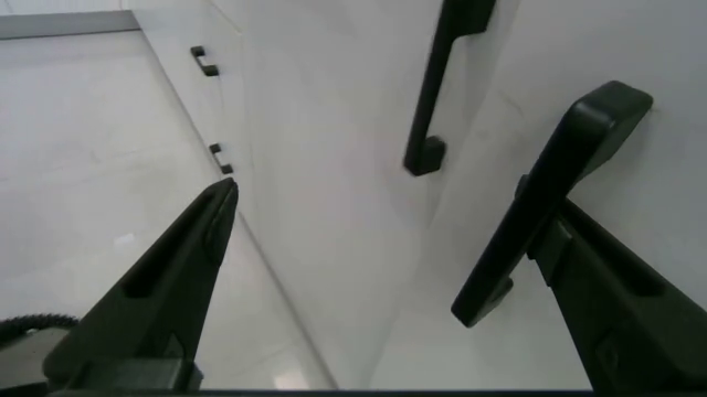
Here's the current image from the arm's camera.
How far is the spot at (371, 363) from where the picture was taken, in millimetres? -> Maybe 396 mm.
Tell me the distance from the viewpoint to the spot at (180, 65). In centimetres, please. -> Roughly 95.1 cm from the viewpoint.
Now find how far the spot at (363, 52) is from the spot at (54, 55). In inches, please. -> Close to 70.9 in.
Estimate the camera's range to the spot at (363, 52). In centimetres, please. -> 23.7 cm or so.
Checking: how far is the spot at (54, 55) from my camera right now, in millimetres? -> It's roughly 1466 mm from the lens.
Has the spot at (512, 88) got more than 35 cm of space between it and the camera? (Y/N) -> N
